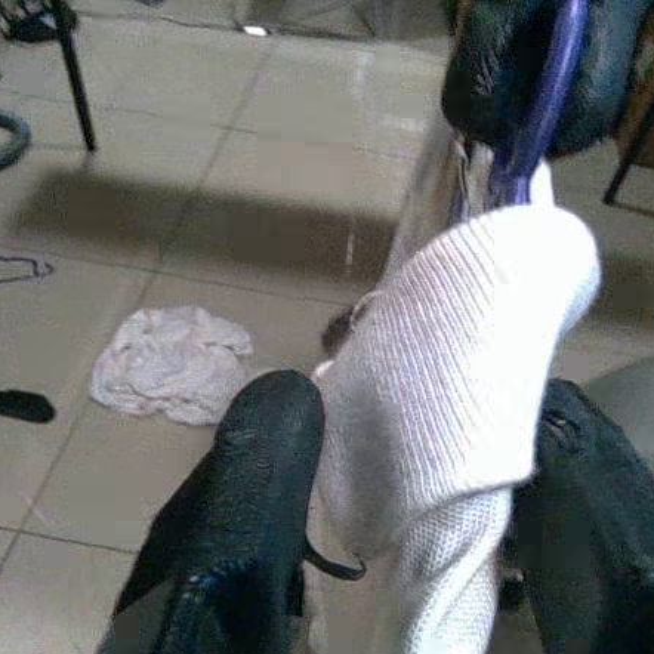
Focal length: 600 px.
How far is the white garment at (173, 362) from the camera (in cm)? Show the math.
True size: about 23.4 cm
Endpoints: (105, 350), (246, 375)
Size in the image = sqrt((246 - 105)^2 + (375 - 350)^2) = 143 px
Distance = focal length * true size / size in the image = 600 * 23.4 / 143 = 98.2 cm
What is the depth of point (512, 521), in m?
0.080
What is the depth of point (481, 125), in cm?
9.8
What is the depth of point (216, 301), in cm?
110.4
